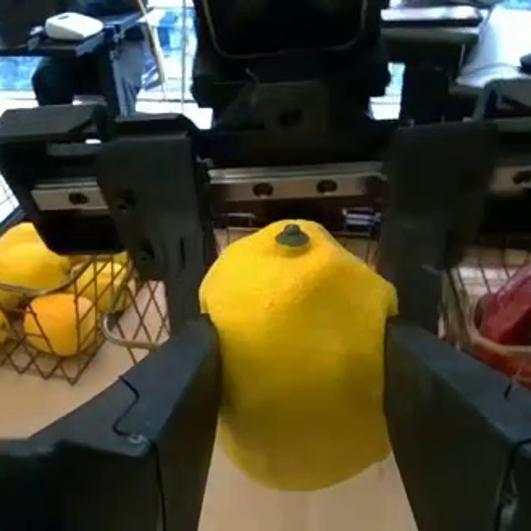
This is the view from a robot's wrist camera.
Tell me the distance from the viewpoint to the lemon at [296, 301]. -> 0.094 meters
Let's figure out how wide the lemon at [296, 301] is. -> 0.030 meters
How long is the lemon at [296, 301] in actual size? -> 0.056 meters
